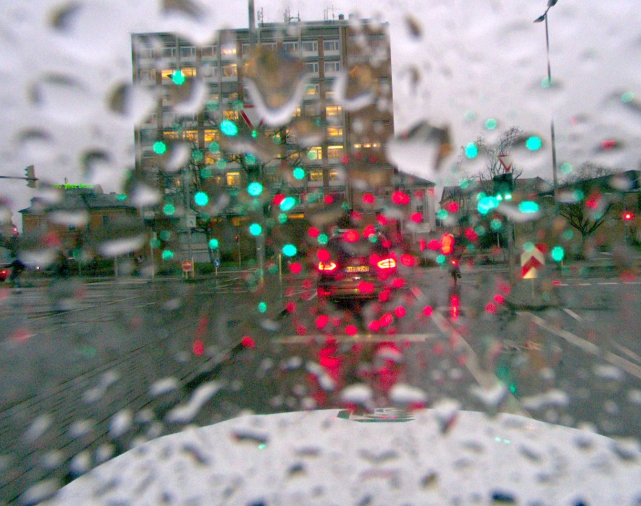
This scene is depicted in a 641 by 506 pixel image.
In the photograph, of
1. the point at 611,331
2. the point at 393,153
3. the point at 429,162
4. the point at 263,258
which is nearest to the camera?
the point at 611,331

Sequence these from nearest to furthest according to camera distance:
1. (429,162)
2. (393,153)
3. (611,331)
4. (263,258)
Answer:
(611,331) < (429,162) < (263,258) < (393,153)

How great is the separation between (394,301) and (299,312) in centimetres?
201

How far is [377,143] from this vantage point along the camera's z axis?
75.7 meters

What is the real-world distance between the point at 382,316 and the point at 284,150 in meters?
4.36

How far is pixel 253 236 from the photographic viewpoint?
211ft

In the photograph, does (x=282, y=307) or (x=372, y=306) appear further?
(x=282, y=307)

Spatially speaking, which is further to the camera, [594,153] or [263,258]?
[263,258]

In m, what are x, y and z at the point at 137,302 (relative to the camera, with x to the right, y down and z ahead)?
(-9.92, 2.67, 26.85)

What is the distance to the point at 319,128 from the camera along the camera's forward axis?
35.2 ft

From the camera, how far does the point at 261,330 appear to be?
7.92 metres

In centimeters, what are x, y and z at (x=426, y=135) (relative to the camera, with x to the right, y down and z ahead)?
(310, -340, 1309)

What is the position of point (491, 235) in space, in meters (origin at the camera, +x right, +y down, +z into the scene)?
(3.90, -0.38, 10.10)

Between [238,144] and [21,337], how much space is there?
18.4ft

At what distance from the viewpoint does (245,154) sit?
1066cm

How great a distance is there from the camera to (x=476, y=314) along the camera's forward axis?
10174mm

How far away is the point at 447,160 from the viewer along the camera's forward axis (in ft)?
43.5

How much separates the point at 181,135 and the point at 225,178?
1268 mm

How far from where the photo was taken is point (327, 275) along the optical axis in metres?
9.81

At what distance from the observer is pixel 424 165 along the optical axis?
1339 cm

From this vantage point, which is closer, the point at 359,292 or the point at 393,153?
the point at 359,292

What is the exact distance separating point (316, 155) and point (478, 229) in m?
4.10

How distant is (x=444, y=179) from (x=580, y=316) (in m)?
5.59
